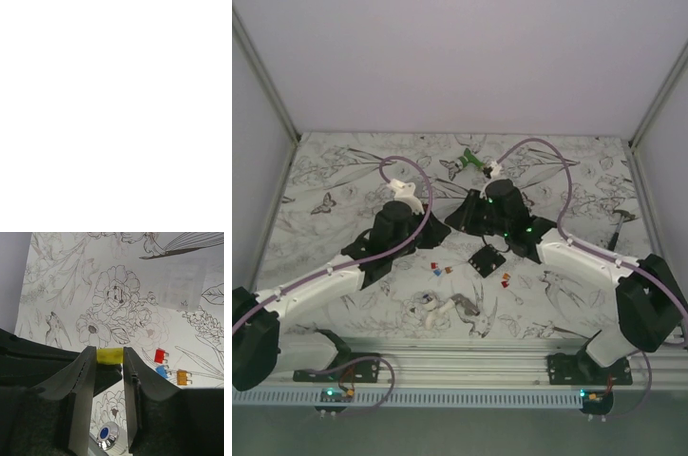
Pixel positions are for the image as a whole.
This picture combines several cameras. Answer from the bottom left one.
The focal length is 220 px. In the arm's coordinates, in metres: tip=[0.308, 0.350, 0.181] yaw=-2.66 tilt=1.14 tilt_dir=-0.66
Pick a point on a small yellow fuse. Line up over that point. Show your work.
Small yellow fuse: pixel (109, 355)
Going straight down, the gripper lands at: (198, 349)
Error right in the image ≈ 0.001 m
Error up in the image ≈ -0.003 m
Image right, in the arm's axes = (cos(yaw), sin(yaw)) = (cos(-2.66), sin(-2.66)) = (-0.886, -0.463)
Image up, in the arm's axes = (-sin(yaw), cos(yaw)) = (0.463, -0.886)
Move = error right × image right + error up × image up = 0.001 × (-0.886, -0.463) + (-0.003) × (0.463, -0.886) = (-0.002, 0.002) m
Goal = tip + move = (0.308, 0.350) + (-0.002, 0.002) = (0.306, 0.352) m
Length of the move = √((-0.002)² + 0.002²) = 0.003 m
Lined up already (within 0.02 m)? 0.003 < 0.02, so yes
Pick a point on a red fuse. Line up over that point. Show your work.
Red fuse: pixel (159, 354)
Going straight down, the gripper lands at: (198, 349)
Error right in the image ≈ -0.056 m
Error up in the image ≈ -0.008 m
Image right, in the arm's axes = (cos(yaw), sin(yaw)) = (cos(-2.66), sin(-2.66)) = (-0.886, -0.463)
Image up, in the arm's axes = (-sin(yaw), cos(yaw)) = (0.463, -0.886)
Move = error right × image right + error up × image up = -0.056 × (-0.886, -0.463) + (-0.008) × (0.463, -0.886) = (0.046, 0.033) m
Goal = tip + move = (0.308, 0.350) + (0.046, 0.033) = (0.354, 0.383) m
Length of the move = √(0.046² + 0.033²) = 0.057 m
Lined up already (within 0.02 m)? 0.057 ≥ 0.02, so no
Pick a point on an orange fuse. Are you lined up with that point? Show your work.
Orange fuse: pixel (182, 378)
Going straight down, the gripper lands at: (198, 349)
Error right in the image ≈ -0.022 m
Error up in the image ≈ -0.038 m
Image right, in the arm's axes = (cos(yaw), sin(yaw)) = (cos(-2.66), sin(-2.66)) = (-0.886, -0.463)
Image up, in the arm's axes = (-sin(yaw), cos(yaw)) = (0.463, -0.886)
Move = error right × image right + error up × image up = -0.022 × (-0.886, -0.463) + (-0.038) × (0.463, -0.886) = (0.002, 0.044) m
Goal = tip + move = (0.308, 0.350) + (0.002, 0.044) = (0.310, 0.394) m
Length of the move = √(0.002² + 0.044²) = 0.044 m
Lined up (within 0.02 m)? 0.044 ≥ 0.02, so no
